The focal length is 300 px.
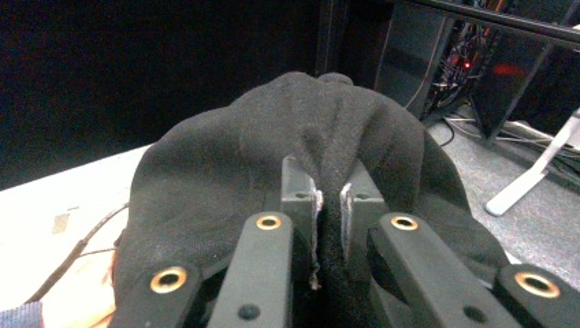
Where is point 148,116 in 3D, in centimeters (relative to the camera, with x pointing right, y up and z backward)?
(-58.3, 19.4, -122.4)

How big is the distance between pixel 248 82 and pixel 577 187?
1.708 metres

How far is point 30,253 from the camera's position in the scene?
446 mm

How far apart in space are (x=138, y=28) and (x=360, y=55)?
98.0 centimetres

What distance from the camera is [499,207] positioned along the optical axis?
131.3 cm

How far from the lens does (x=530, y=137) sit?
1.727 meters

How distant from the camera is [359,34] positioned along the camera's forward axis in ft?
4.661

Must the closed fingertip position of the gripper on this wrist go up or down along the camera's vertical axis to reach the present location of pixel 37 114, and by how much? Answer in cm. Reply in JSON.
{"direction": "up", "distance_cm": 17.1}

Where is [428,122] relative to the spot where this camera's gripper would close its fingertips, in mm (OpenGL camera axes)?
(825, 254, -1661)

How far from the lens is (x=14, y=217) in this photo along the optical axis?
501mm

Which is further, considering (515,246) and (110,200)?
(515,246)

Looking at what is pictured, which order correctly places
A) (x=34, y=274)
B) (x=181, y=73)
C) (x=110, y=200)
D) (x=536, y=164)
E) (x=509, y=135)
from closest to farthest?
(x=34, y=274)
(x=110, y=200)
(x=181, y=73)
(x=536, y=164)
(x=509, y=135)

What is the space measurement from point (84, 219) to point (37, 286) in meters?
0.118

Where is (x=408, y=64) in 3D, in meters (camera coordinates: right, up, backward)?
(0.562, 0.468, -1.401)

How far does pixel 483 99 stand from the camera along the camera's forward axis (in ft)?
5.566

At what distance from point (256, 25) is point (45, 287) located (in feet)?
3.869

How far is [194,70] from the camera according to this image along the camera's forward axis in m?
1.226

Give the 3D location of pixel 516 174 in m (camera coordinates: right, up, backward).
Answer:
(1.183, -0.055, -1.538)

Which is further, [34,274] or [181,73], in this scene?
[181,73]

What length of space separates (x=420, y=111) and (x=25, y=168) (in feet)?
5.635

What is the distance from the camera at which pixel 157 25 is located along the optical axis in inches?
41.33

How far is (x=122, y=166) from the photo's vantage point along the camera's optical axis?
117.8 centimetres

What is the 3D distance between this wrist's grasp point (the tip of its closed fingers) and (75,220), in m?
0.539

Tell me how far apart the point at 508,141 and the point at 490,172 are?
0.370 m

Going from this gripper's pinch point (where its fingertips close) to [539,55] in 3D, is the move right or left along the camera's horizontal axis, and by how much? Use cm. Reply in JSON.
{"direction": "right", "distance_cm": 98.7}

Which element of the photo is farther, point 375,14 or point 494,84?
point 494,84

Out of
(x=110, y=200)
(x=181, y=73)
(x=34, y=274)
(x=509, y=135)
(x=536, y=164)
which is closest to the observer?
(x=34, y=274)
